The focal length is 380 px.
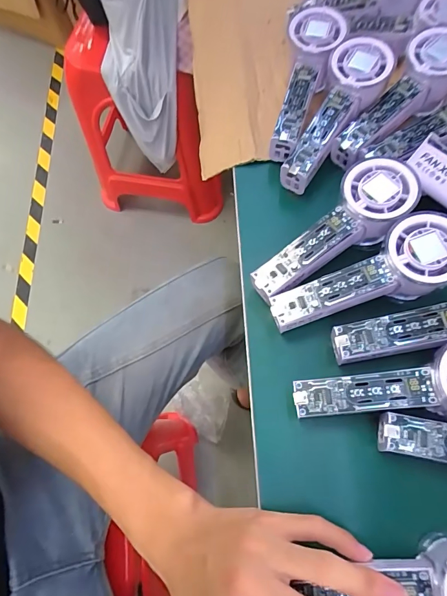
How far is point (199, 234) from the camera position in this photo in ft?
4.256

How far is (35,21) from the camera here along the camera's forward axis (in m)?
1.569

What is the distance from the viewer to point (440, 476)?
0.274m

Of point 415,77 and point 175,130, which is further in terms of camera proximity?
point 175,130

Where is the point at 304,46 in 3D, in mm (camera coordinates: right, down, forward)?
(78, -240, 364)

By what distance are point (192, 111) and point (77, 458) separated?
864 mm

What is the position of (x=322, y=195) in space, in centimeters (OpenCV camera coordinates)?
(9.7, -10.1, 37.5)

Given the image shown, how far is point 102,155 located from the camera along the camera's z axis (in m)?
1.124

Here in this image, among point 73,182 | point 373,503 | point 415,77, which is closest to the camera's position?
point 373,503

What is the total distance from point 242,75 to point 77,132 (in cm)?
115.4

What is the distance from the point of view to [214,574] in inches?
8.99

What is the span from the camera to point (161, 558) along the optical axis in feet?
0.868

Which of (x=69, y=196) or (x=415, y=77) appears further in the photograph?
(x=69, y=196)

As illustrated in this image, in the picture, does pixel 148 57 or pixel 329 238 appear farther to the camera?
pixel 148 57

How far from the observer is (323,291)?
29.1 cm

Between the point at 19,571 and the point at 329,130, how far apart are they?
502 millimetres

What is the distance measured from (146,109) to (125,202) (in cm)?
42.6

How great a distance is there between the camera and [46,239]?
4.523 feet

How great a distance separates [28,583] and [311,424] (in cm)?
31.7

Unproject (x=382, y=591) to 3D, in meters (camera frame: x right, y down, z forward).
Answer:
(0.088, 0.161, 0.210)

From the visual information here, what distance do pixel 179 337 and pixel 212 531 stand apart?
28.8 centimetres

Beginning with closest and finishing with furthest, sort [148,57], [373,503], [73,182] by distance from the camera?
[373,503], [148,57], [73,182]

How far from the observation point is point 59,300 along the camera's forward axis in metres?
1.467
